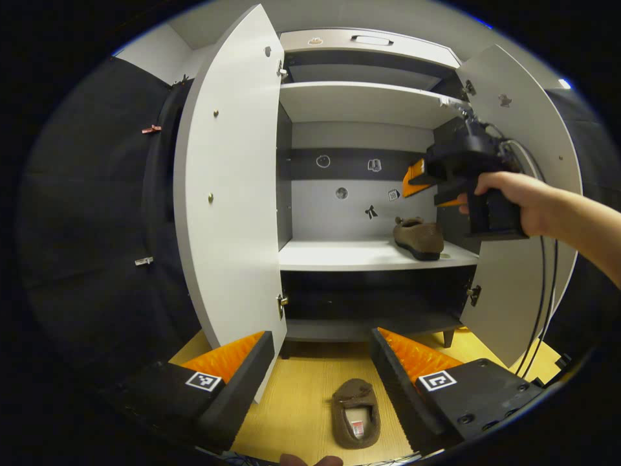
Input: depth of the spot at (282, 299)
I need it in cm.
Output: 41.7cm
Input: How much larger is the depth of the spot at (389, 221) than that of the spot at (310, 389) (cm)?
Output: 29.1cm
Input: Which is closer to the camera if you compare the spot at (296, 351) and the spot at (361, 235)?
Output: the spot at (296, 351)
